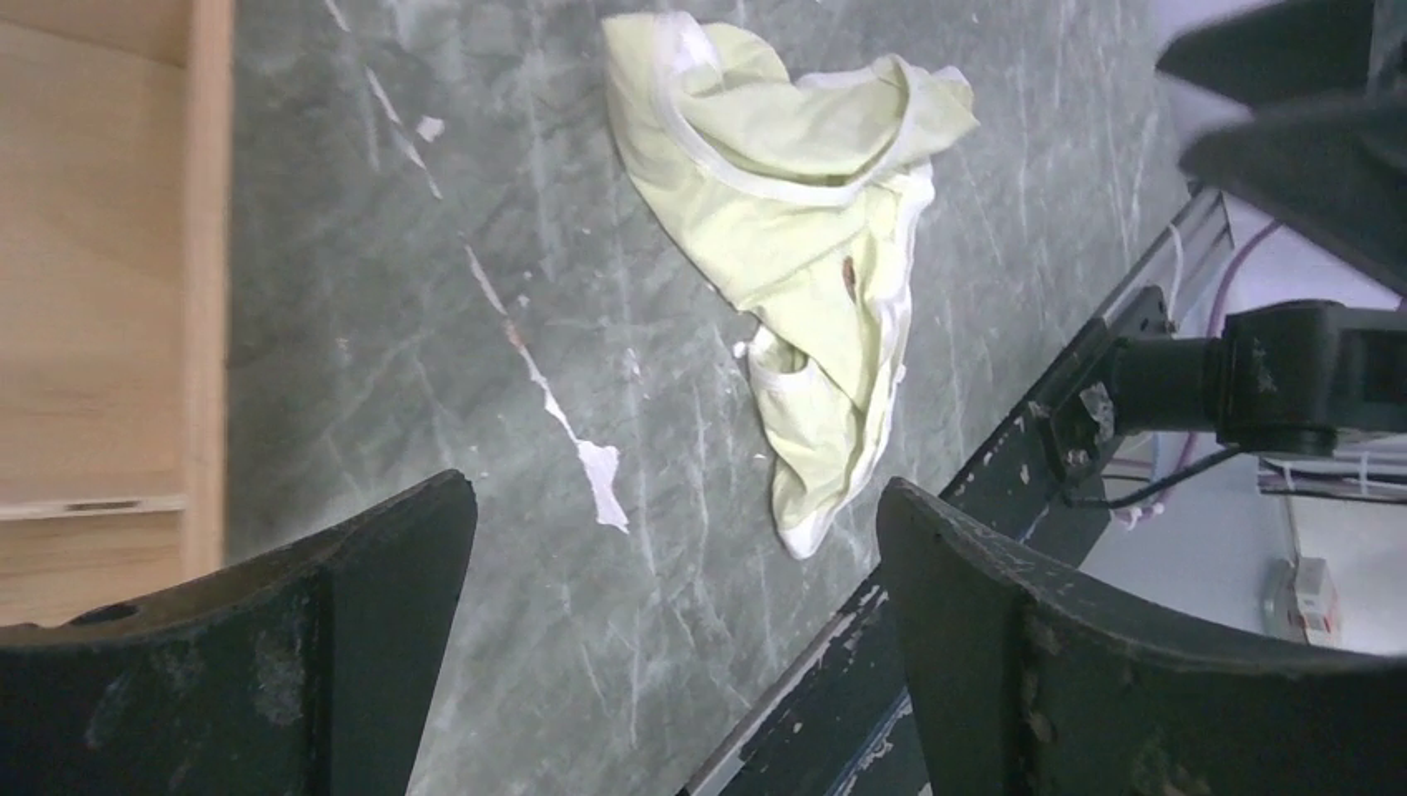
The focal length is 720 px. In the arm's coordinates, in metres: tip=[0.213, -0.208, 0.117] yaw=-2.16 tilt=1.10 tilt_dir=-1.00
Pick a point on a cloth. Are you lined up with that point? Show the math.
Cloth: at (778, 169)
Where the gripper would land, going straight down: (482, 472)
Error right in the picture ≈ 0.104 m
Error up in the picture ≈ 0.119 m
Picture right, in the arm's axes = (cos(yaw), sin(yaw)) = (cos(-2.16), sin(-2.16)) = (-0.556, -0.831)
Picture up, in the arm's axes = (-sin(yaw), cos(yaw)) = (0.831, -0.556)
Move = error right × picture right + error up × picture up = 0.104 × (-0.556, -0.831) + 0.119 × (0.831, -0.556) = (0.041, -0.153) m
Target = tip + move = (0.213, -0.208) + (0.041, -0.153) = (0.254, -0.361) m
Length of the move = √(0.041² + (-0.153)²) = 0.158 m
Lined up (within 0.02 m)? 0.158 ≥ 0.02, so no
